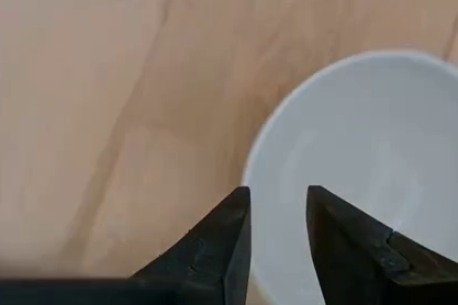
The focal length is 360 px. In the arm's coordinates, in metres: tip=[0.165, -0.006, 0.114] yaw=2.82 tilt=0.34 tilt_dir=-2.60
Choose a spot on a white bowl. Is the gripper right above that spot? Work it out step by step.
White bowl: pixel (387, 177)
Where the gripper would land: (224, 152)
Error right in the image ~ 0.119 m
Error up in the image ~ -0.022 m
Image right, in the arm's axes = (cos(yaw), sin(yaw)) = (cos(2.82), sin(2.82)) = (-0.949, 0.316)
Image up, in the arm's axes = (-sin(yaw), cos(yaw)) = (-0.316, -0.949)
Move = error right * image right + error up * image up = 0.119 * (-0.949, 0.316) + (-0.022) * (-0.316, -0.949) = (-0.106, 0.058) m
New position = tip + move = (0.165, -0.006) + (-0.106, 0.058) = (0.059, 0.052) m
Distance to move = sqrt((-0.106)**2 + 0.058**2) = 0.121 m
Lined up (within 0.02 m)? 0.121 >= 0.02, so no
